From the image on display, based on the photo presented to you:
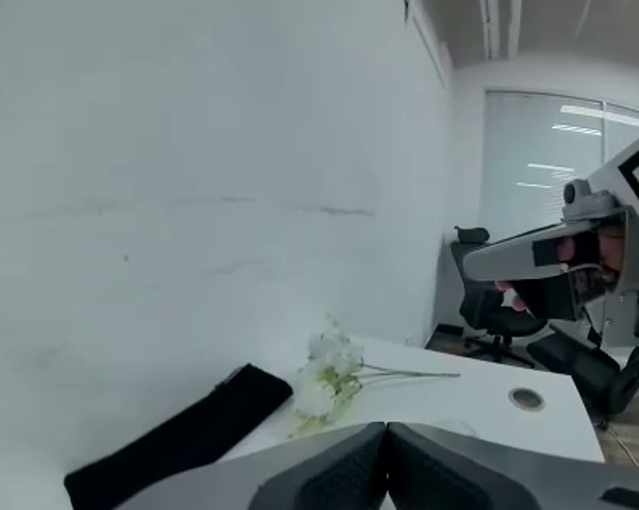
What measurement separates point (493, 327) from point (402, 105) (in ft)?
4.470

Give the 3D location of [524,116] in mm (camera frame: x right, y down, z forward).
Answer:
(1616, -1306, 1515)

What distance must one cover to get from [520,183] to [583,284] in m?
2.150

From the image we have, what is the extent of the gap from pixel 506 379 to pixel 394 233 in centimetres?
73.9

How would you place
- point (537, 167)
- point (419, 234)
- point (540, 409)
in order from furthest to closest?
point (537, 167) > point (419, 234) > point (540, 409)

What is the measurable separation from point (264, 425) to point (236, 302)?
0.201 meters

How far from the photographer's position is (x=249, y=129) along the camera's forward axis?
1.339ft

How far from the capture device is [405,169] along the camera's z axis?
102.2 cm

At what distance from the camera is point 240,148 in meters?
0.399

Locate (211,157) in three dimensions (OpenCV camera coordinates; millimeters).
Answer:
(-162, -144, 361)

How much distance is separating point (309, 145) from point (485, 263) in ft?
1.547

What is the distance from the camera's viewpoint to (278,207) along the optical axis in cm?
47.7

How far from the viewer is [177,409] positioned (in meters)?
0.310

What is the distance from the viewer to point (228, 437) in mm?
274

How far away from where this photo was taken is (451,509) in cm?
3.8

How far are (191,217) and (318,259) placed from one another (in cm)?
30.5

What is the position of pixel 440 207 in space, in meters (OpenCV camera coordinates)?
(0.893, -0.391, 1.695)

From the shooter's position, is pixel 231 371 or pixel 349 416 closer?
pixel 349 416

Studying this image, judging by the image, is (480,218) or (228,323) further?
(480,218)

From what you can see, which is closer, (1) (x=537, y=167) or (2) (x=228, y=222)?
(2) (x=228, y=222)

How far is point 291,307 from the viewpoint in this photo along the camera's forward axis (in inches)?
20.38

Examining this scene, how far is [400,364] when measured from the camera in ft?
1.373

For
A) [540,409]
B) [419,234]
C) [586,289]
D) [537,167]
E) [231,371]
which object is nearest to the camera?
[586,289]
